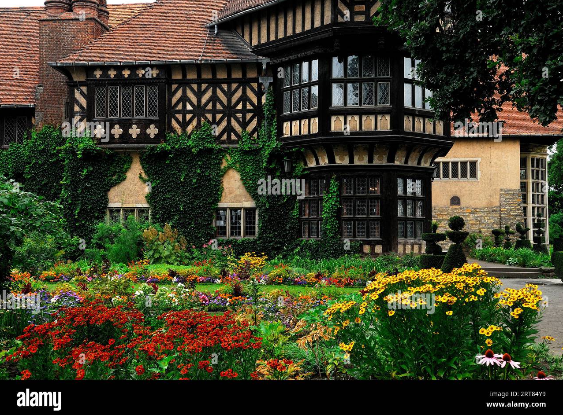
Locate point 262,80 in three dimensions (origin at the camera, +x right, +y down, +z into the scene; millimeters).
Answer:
(-676, -4424, 18662)

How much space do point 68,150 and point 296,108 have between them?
27.5ft

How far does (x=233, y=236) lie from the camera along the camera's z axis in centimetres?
1900

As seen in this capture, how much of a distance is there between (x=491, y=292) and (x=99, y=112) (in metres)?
16.7

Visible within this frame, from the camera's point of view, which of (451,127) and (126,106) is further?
(451,127)

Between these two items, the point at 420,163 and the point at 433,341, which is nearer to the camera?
the point at 433,341

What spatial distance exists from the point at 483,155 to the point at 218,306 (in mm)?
19230

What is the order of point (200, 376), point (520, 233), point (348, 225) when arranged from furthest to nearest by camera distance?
point (520, 233) → point (348, 225) → point (200, 376)

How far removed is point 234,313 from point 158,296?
2026 millimetres

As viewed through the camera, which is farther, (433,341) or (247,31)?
(247,31)

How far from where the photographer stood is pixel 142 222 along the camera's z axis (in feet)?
61.7

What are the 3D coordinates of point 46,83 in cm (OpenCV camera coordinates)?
(-894, -472, 2041)

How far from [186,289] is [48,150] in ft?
39.4

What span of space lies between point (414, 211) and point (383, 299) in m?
12.6

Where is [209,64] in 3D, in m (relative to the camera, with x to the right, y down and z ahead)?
(-2.53, -5.04, 18.88)

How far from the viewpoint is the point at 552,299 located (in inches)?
465

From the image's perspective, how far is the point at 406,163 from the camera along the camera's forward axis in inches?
671

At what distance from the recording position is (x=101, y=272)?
42.1ft

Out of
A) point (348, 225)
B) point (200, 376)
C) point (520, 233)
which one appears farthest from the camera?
point (520, 233)

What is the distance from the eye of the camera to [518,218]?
24.8 metres

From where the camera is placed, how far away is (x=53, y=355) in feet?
17.2

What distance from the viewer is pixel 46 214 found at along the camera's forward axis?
6.83 meters

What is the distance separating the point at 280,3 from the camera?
17587 mm
